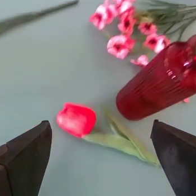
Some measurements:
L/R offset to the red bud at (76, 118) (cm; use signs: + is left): +2.3
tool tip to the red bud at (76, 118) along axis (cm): 9.5
